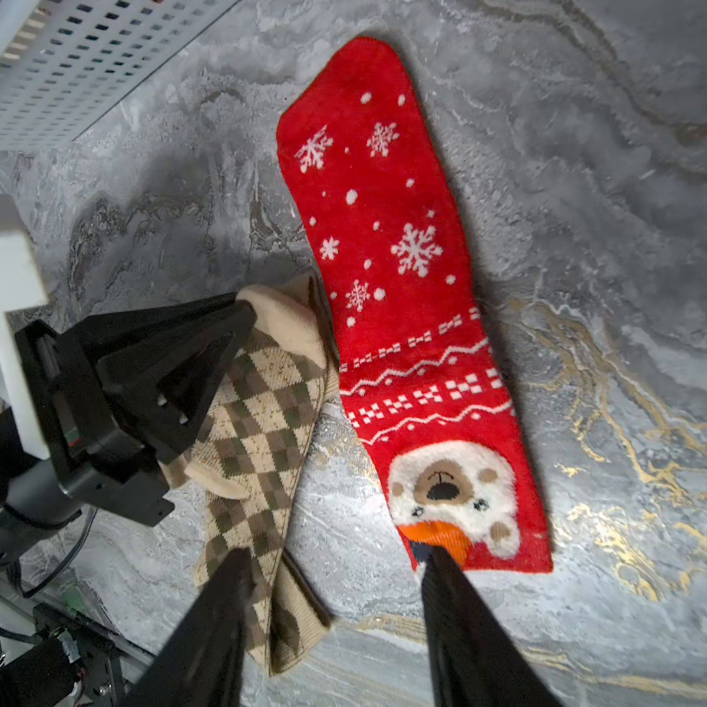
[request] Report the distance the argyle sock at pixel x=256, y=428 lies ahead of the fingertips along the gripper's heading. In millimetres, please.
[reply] Approx. 142 mm
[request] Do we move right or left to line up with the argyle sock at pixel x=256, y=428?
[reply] Left
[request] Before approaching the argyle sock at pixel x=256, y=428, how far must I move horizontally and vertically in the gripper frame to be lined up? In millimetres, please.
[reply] Left by 57 mm / down by 68 mm
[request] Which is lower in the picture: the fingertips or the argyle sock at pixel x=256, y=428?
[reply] The fingertips
